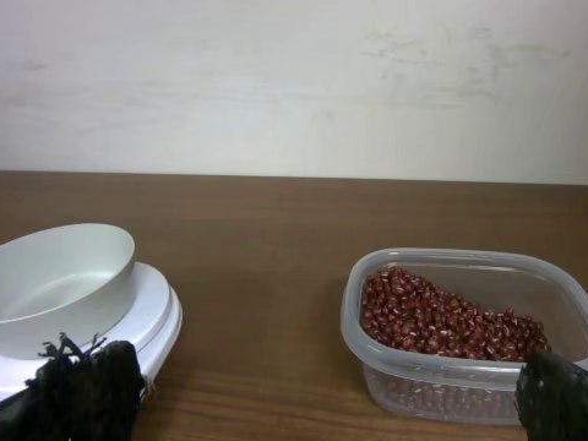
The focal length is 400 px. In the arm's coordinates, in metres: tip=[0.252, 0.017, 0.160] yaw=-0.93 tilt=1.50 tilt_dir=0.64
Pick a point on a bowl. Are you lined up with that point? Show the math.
Bowl: at (45, 287)
Spot straight below the gripper: below the picture
Error right in the picture ≈ -0.247 m
Error up in the picture ≈ 0.196 m
Picture right, in the arm's axes = (cos(yaw), sin(yaw)) = (cos(-0.93), sin(-0.93)) = (0.598, -0.802)
Picture up, in the arm's axes = (-sin(yaw), cos(yaw)) = (0.802, 0.598)
Move = error right × picture right + error up × picture up = -0.247 × (0.598, -0.802) + 0.196 × (0.802, 0.598) = (0.009, 0.315) m
Target = tip + move = (0.252, 0.017) + (0.009, 0.315) = (0.261, 0.332) m
Length of the move = √(0.009² + 0.315²) = 0.315 m
Lined up (within 0.02 m)? 0.315 ≥ 0.02, so no
